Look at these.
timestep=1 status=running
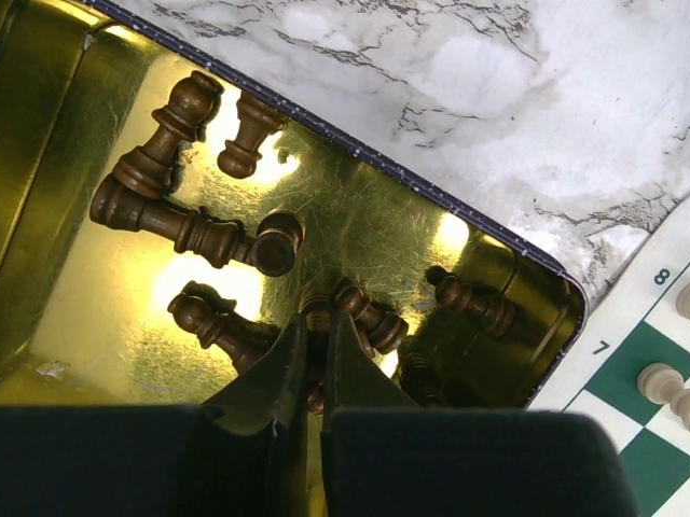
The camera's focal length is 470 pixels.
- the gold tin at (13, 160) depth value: 0.14 m.
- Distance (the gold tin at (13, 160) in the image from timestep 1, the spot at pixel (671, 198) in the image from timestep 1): 0.23 m.
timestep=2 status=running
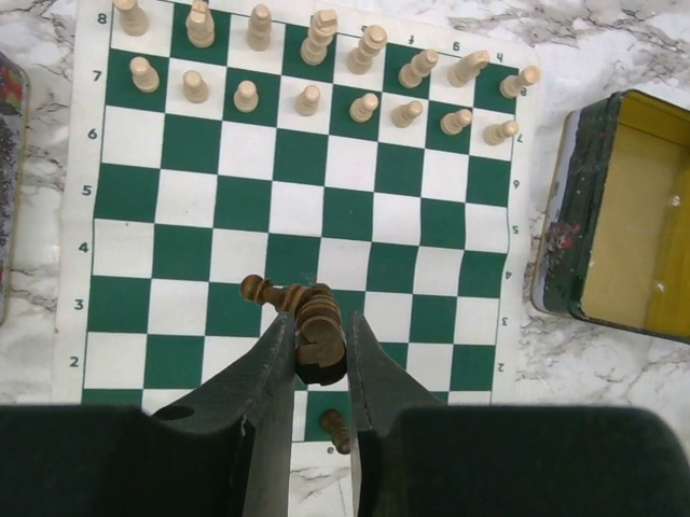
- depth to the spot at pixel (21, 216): 0.29 m.
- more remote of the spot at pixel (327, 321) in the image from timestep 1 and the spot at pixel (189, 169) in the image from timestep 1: The spot at pixel (189, 169) in the image from timestep 1.
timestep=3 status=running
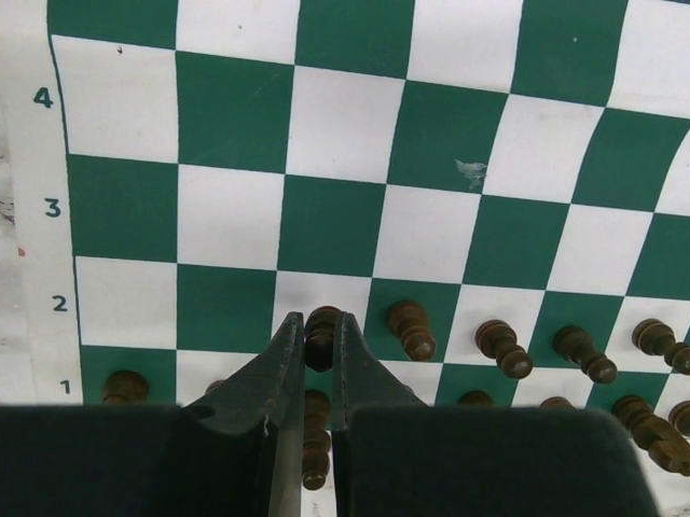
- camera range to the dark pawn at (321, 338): 0.14 m.
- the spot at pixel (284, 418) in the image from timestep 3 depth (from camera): 0.07 m.
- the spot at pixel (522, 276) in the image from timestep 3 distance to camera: 0.19 m.
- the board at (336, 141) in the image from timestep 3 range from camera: 0.16 m.
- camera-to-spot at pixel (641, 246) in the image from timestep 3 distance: 0.19 m.
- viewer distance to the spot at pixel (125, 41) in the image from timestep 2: 0.30 m.
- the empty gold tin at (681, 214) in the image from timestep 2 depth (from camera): 0.41 m.
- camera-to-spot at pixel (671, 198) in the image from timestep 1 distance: 0.18 m.
